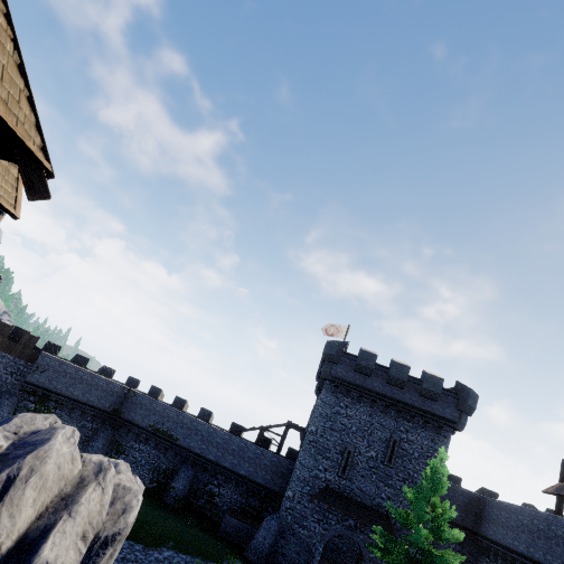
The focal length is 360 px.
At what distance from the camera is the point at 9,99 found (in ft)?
15.1

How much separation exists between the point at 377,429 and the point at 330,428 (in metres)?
3.53

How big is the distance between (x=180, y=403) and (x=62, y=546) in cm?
3270

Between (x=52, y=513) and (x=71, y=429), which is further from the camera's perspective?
(x=71, y=429)

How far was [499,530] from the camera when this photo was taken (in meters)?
23.5

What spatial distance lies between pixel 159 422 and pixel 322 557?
60.6 feet

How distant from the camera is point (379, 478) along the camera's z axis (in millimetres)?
25683

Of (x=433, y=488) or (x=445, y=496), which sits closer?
(x=433, y=488)

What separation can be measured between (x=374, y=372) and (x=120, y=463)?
77.3 ft

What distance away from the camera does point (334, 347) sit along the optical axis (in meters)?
29.1

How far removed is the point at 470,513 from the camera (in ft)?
87.3

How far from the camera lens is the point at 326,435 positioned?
27.0m

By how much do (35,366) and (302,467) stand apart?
23.0 meters

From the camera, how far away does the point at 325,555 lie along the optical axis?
98.6 ft

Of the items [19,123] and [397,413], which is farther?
[397,413]

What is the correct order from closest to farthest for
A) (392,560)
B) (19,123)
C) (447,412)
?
(19,123)
(392,560)
(447,412)

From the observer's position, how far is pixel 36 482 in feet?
16.9

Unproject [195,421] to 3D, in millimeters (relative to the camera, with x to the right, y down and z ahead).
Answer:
(-7799, 12558, 30579)

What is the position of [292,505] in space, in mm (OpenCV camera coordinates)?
(733, 16368, 25015)

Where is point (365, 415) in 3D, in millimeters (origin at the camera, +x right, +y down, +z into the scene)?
(6380, 10505, 27597)

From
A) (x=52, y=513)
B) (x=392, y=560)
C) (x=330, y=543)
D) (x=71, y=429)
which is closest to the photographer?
(x=52, y=513)

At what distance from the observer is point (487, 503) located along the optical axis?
2606 centimetres

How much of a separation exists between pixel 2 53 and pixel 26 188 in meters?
1.72
